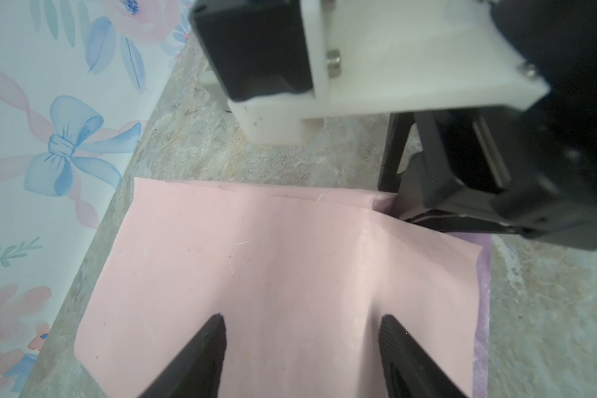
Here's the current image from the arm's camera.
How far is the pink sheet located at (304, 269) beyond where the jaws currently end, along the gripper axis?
3.2 cm.

